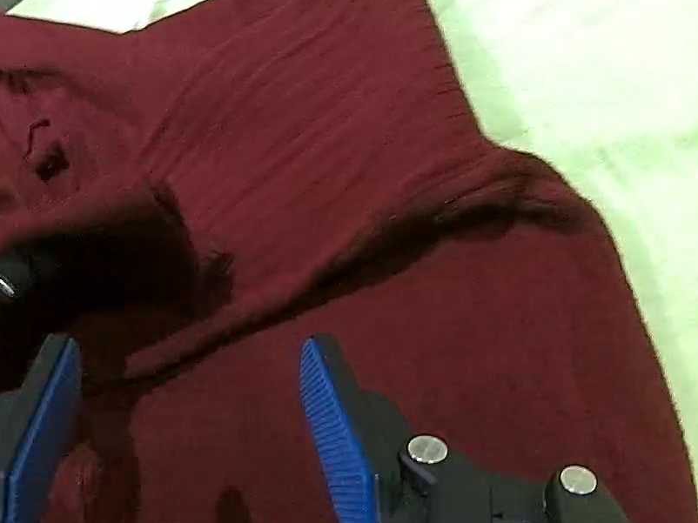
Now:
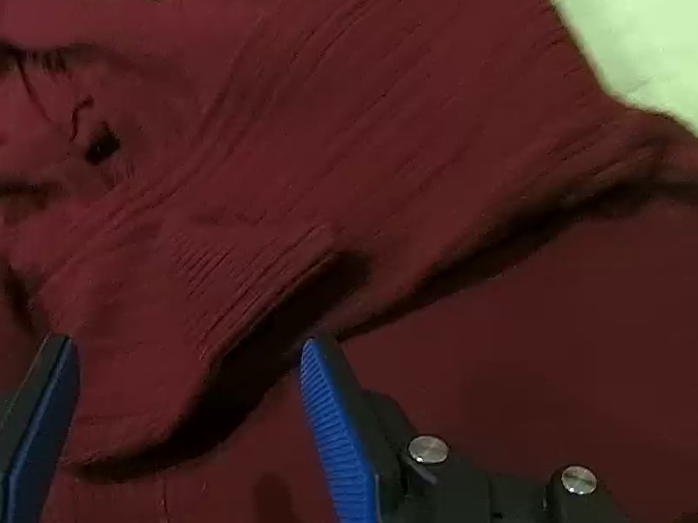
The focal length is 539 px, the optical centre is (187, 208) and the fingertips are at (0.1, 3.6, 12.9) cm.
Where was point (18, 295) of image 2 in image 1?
out of view
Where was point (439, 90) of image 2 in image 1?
[347, 128]
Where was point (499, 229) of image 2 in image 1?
[377, 240]
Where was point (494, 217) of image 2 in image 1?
[374, 229]
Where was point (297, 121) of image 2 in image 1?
[226, 150]
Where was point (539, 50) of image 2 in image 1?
[431, 97]
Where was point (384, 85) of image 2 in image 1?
[302, 123]
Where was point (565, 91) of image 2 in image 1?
[446, 131]
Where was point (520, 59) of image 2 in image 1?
[416, 104]
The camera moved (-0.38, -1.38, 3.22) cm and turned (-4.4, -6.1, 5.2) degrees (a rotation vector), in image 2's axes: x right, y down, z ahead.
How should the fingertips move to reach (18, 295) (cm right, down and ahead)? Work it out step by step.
Same point in image 1: out of view, so can't triangulate
Estimated depth ≈ 33.6 cm
Right of the camera ≈ -11.0 cm
Down from the camera ≈ 5.7 cm
Offset = (right, down, depth) - fingertips = (-11.0, 5.7, 33.6) - (0.1, 3.6, 12.9) = (-11.1, 2.1, 20.7) cm
Between the fingers? no
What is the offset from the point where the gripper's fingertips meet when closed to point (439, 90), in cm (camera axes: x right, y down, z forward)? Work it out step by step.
Same point in image 1: (347, 128)
Lens distortion: too large to triangulate
Estimated depth ≈ 16.5 cm
Right of the camera ≈ 8.6 cm
Down from the camera ≈ -4.0 cm
Offset = (right, down, depth) - fingertips = (8.6, -4.0, 16.5) - (0.1, 3.6, 12.9) = (8.5, -7.6, 3.6) cm
Between the fingers? no
